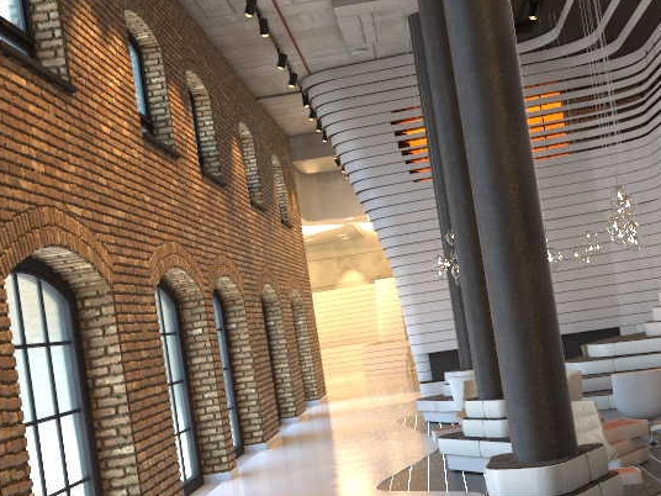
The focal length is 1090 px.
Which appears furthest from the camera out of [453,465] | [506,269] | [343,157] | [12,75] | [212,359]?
[343,157]

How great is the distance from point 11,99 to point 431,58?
4.47 metres

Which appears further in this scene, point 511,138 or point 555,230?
point 555,230

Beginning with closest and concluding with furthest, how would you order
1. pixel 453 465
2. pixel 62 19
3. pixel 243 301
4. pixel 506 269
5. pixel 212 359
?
pixel 506 269
pixel 62 19
pixel 453 465
pixel 212 359
pixel 243 301

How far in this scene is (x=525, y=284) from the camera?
6.05m

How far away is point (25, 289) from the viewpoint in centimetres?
838

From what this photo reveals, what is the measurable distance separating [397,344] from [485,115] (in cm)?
2554

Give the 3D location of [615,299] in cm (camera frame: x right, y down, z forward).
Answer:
(481, 86, 1808)

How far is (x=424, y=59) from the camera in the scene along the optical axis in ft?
52.6

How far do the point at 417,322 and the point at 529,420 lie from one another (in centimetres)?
1337

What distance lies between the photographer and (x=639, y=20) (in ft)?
52.2

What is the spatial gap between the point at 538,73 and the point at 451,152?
8723mm

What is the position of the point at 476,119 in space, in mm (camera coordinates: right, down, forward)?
(832, -731, 6167)

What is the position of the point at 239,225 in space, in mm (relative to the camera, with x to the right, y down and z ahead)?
(-1364, -341, 16581)

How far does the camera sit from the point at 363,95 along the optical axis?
1929 cm

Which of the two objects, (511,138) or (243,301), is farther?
(243,301)

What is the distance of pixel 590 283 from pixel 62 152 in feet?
38.4

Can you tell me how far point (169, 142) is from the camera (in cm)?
1285

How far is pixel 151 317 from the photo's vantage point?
10.5 metres

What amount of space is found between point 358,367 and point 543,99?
1979cm

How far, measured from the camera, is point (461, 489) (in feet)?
32.0

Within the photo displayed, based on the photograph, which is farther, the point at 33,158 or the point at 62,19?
the point at 62,19

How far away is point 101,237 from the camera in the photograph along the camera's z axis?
30.4ft
